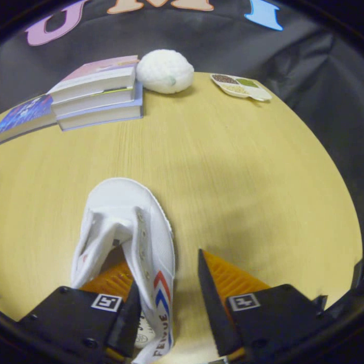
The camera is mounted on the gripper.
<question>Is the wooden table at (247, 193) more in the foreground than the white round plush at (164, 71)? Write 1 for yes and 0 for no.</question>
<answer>1</answer>
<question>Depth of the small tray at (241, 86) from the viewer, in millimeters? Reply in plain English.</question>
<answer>The camera is separated from the small tray at (241, 86) by 397 mm.</answer>
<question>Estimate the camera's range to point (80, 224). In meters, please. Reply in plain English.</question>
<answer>The estimated depth of point (80, 224) from the camera is 0.173 m.</answer>
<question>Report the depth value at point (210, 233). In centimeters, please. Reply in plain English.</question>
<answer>Measured from the camera, point (210, 233) is 18.3 cm away.</answer>
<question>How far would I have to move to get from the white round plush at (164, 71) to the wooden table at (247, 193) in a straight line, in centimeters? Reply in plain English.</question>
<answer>Between the white round plush at (164, 71) and the wooden table at (247, 193), the distance is 30.4 cm.</answer>
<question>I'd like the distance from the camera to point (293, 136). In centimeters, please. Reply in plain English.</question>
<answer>In this image, the depth of point (293, 136) is roughly 31.0 cm.</answer>
